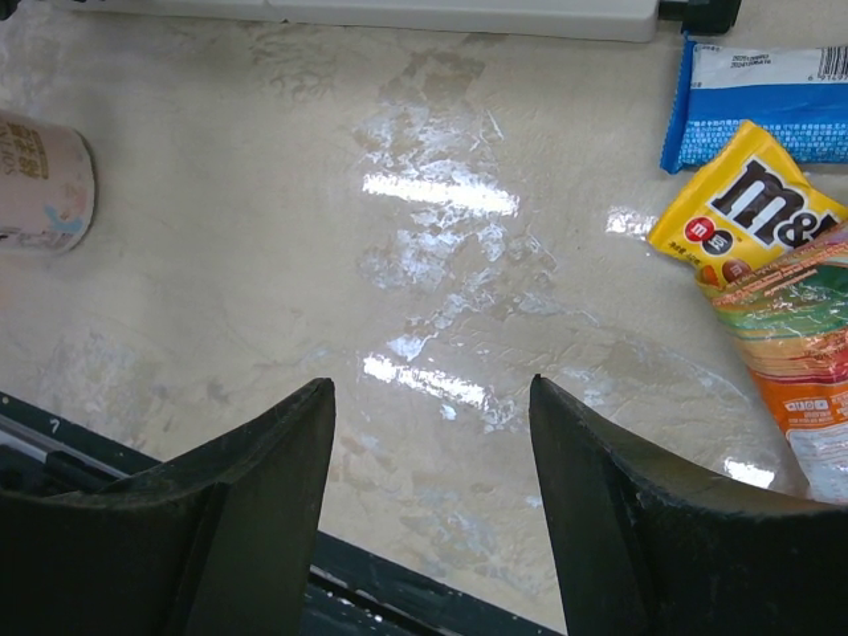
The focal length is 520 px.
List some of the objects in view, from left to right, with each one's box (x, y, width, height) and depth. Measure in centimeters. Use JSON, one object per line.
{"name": "pink cup", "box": [0, 111, 95, 143], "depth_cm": 38.2}
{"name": "orange green snack bag", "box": [648, 122, 200, 167], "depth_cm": 23.2}
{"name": "blue white snack wrapper", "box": [660, 38, 188, 136], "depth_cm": 22.1}
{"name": "orange green snack bag", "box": [712, 223, 136, 281], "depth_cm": 20.3}

